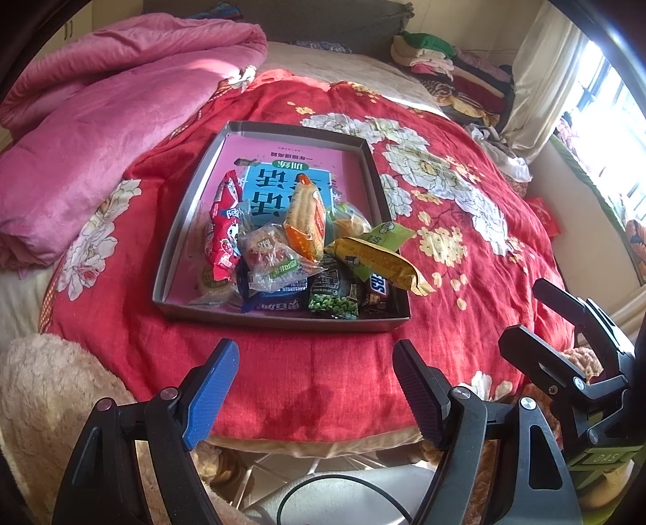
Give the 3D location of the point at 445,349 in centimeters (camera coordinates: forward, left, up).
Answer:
(22.8, -13.3, -7.6)

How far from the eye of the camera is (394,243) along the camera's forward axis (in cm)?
23.9

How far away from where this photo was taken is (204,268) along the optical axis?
0.20m

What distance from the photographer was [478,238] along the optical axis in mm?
325

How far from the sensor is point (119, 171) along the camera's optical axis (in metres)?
0.24

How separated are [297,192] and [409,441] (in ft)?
1.04

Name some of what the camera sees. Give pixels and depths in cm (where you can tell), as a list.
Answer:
- shallow grey metal tray (184, 226): 23.3 cm
- window (621, 133)

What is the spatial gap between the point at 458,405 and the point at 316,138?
0.39 m

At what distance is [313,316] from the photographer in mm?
219

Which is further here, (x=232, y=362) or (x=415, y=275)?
(x=415, y=275)

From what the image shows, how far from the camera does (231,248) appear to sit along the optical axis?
178 mm

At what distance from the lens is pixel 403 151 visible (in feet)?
1.37

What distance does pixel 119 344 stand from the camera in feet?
0.56

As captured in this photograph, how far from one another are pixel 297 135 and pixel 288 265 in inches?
10.77

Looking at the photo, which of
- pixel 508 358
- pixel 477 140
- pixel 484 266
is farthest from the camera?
pixel 477 140

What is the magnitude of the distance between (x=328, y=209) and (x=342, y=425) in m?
0.24

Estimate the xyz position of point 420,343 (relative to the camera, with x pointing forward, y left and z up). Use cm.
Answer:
(22.8, -10.2, -6.7)
